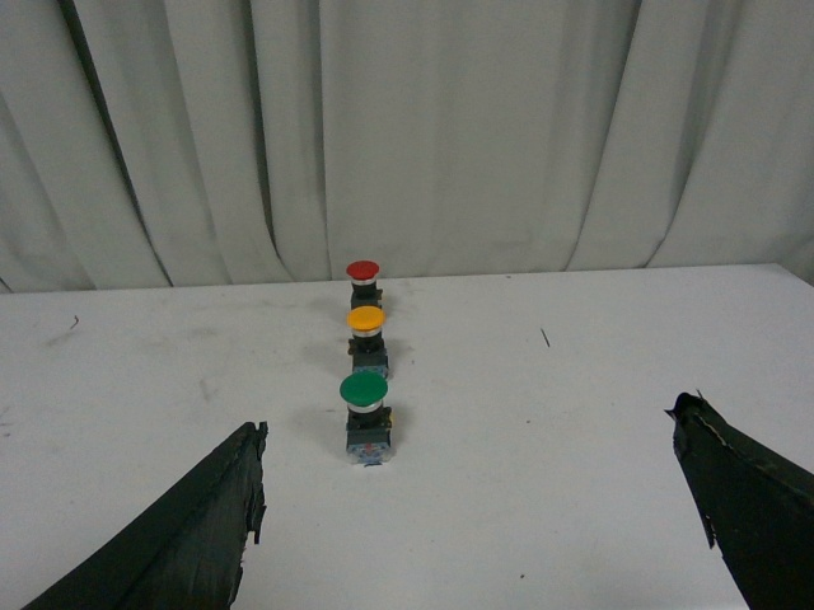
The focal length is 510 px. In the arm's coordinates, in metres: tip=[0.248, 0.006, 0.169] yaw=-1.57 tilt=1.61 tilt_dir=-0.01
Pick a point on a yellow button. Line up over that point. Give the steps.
Yellow button: pixel (366, 338)
Spot straight below the gripper: below the image
Gap right in the image ~ -0.054 m
Gap up in the image ~ 0.347 m
Image right, in the arm's axes = (cos(yaw), sin(yaw)) = (cos(-1.57), sin(-1.57)) = (0.001, -1.000)
Image up, in the arm's axes = (-sin(yaw), cos(yaw)) = (1.000, 0.001)
Move = gap right * image right + gap up * image up = -0.054 * (0.001, -1.000) + 0.347 * (1.000, 0.001) = (0.347, 0.054) m
Goal = tip + move = (0.248, 0.006) + (0.347, 0.054) = (0.595, 0.060) m
Distance to move = sqrt(0.347**2 + 0.054**2) = 0.351 m
Lined up already (within 0.02 m)? 0.351 >= 0.02, so no
